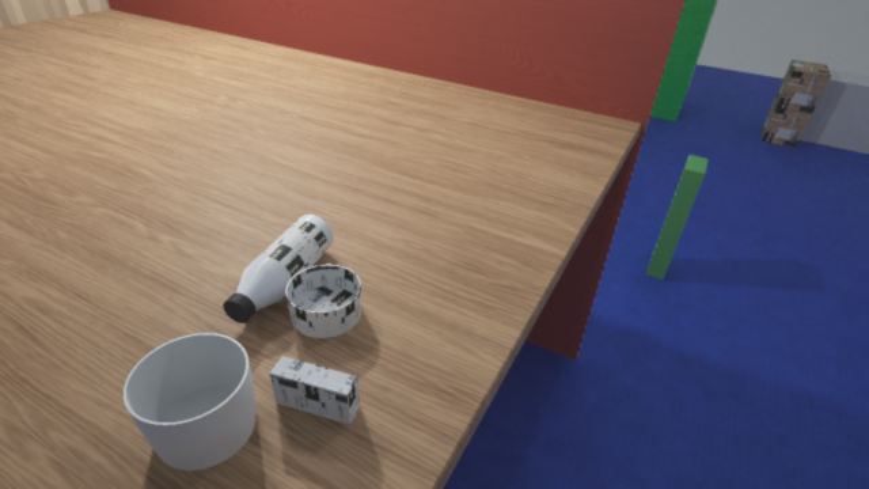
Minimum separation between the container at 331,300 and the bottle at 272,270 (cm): 0.6 centimetres
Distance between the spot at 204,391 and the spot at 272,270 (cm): 13.6 centimetres
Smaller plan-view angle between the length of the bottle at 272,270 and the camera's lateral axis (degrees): 70°
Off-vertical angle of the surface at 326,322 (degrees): 2°
